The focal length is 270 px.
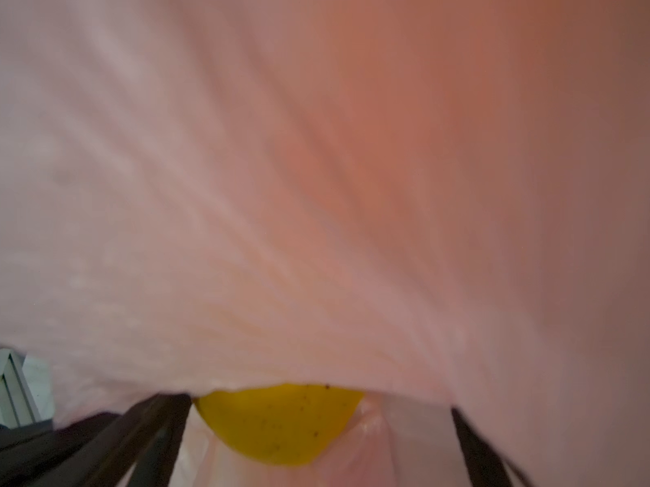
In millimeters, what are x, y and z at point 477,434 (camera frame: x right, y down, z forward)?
(44, 52, 82)

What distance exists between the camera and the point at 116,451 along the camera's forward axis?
6.6 centimetres

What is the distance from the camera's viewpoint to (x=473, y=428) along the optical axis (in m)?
0.084

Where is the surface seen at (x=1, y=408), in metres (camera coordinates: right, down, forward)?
(-0.450, 0.214, 0.373)

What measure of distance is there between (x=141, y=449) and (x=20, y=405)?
1.510 ft

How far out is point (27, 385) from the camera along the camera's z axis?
343mm

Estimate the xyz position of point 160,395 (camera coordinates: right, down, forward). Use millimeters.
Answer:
(-51, 44, 85)

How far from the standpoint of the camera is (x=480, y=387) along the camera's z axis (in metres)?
0.136

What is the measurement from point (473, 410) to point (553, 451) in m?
0.083

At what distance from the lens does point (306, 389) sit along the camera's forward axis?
9.9 centimetres

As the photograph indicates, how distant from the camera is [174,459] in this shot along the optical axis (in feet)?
0.285

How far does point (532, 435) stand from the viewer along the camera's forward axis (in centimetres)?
13.1

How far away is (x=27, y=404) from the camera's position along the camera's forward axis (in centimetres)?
33.4

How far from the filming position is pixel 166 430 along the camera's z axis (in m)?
0.082
